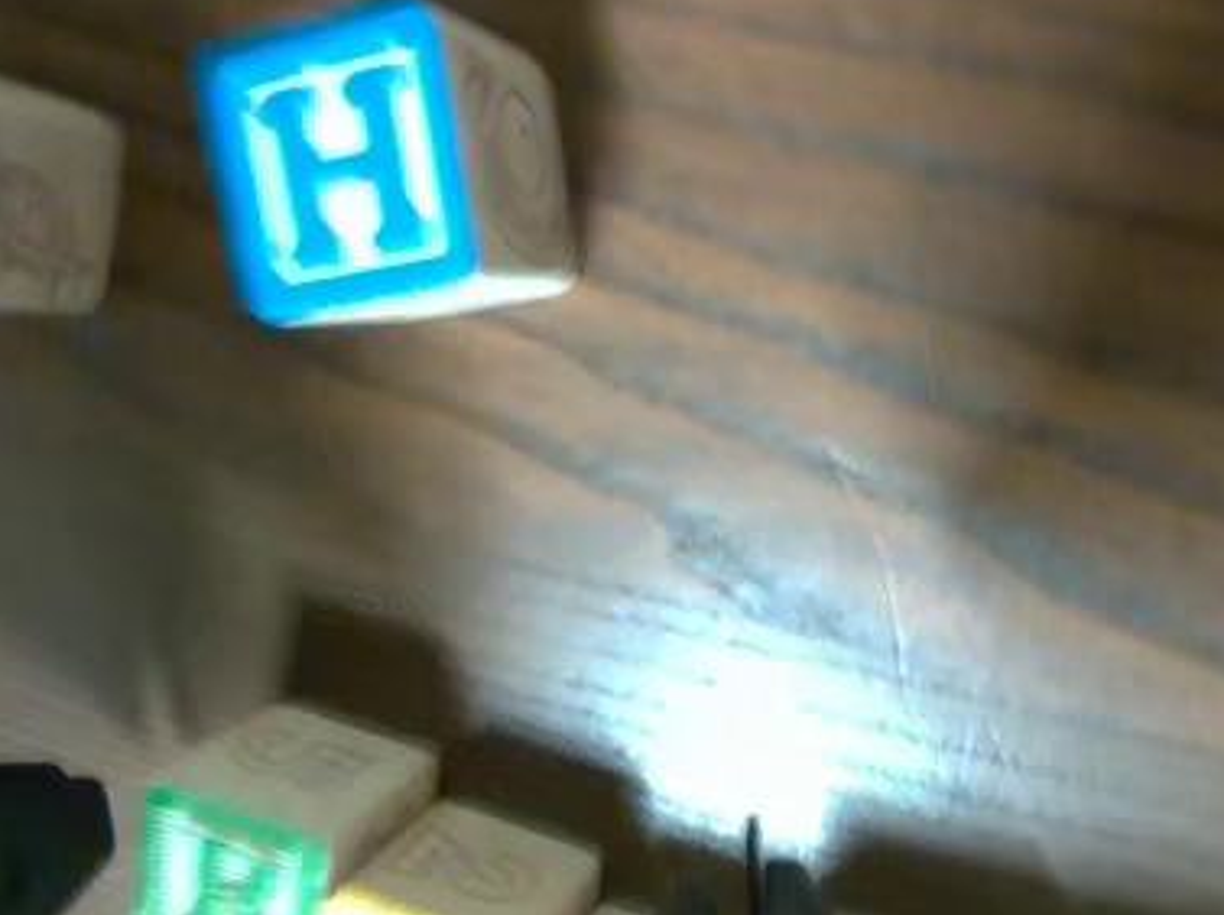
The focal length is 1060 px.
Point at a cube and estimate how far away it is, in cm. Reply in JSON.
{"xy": [374, 111], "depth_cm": 11.6}
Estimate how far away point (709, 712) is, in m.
0.155
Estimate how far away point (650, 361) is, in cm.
14.6
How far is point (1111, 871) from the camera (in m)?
0.144
